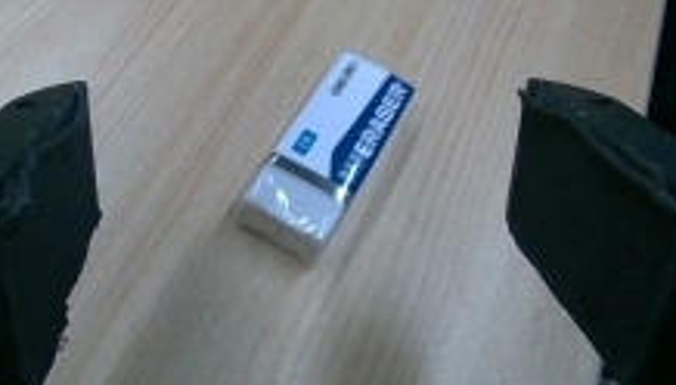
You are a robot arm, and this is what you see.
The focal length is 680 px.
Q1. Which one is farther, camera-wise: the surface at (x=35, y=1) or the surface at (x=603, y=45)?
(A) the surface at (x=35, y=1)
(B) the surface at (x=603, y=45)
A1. B

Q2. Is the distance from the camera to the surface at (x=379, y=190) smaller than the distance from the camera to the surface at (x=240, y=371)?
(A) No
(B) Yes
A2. A

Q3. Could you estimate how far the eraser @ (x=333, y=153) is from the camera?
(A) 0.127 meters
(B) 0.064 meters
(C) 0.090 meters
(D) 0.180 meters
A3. A

